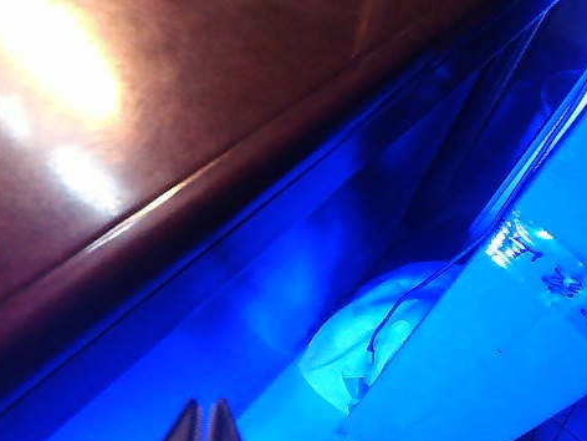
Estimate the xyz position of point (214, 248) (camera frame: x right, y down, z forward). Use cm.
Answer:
(-2.8, 1.0, 19.6)

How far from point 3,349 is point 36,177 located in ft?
0.18

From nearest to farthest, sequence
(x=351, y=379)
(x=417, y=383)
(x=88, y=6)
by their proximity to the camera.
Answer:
(x=88, y=6) < (x=417, y=383) < (x=351, y=379)

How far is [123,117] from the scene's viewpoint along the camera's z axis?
7.76 inches

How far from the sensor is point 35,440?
0.18 meters

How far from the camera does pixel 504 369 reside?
45.9 centimetres

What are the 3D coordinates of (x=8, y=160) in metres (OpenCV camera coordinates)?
(-0.093, -0.019, 0.178)

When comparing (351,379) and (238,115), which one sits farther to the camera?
(351,379)

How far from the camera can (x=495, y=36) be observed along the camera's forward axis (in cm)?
30.2

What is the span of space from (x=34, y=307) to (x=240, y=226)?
0.07 metres

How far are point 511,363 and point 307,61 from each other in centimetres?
31.9

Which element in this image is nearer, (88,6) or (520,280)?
(88,6)

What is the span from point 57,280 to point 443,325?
1.264 feet

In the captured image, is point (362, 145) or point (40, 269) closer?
point (40, 269)

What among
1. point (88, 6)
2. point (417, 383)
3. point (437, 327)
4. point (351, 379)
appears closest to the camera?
point (88, 6)

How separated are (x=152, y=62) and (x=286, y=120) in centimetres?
5.8

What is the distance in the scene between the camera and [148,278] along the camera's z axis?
176 millimetres

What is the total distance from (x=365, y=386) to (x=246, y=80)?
73.9cm

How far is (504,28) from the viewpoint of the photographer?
0.30 m

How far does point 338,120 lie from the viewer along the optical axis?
0.727 ft

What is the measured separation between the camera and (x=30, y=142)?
0.604 ft

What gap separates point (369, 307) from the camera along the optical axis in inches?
34.89

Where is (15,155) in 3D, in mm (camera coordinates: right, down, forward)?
(-91, -21, 180)
